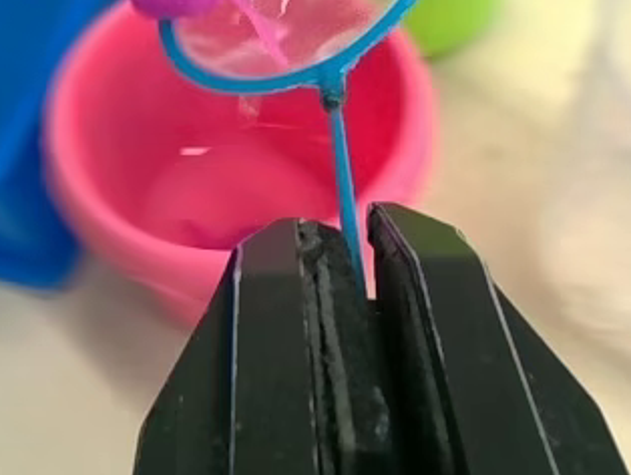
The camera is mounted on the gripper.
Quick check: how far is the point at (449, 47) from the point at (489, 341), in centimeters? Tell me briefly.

The point at (449, 47) and the point at (489, 341) are 28 centimeters apart.

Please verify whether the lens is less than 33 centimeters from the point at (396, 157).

Yes

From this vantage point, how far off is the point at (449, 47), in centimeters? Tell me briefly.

The point at (449, 47) has a depth from the camera of 33 centimeters.

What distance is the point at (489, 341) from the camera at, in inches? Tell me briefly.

Relative to the camera, the point at (489, 341) sits at a depth of 3 inches.

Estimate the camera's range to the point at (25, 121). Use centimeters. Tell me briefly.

The point at (25, 121) appears at a camera distance of 24 centimeters.

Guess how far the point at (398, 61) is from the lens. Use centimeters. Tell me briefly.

Along the camera's viewing axis, the point at (398, 61) is 23 centimeters out.

